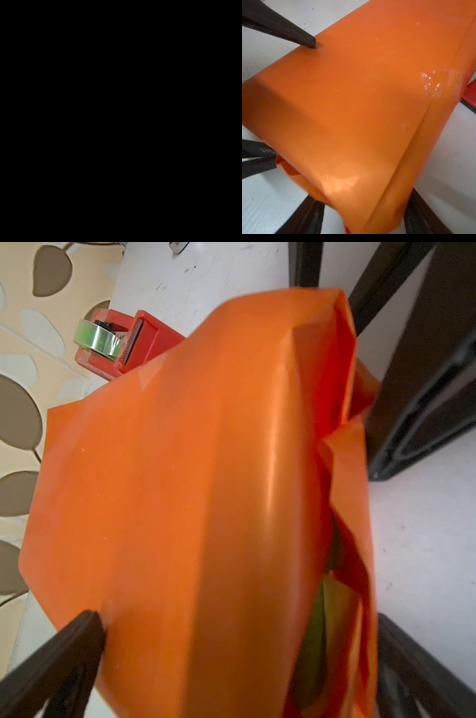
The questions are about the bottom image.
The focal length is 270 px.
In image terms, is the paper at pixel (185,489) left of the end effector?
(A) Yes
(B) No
A
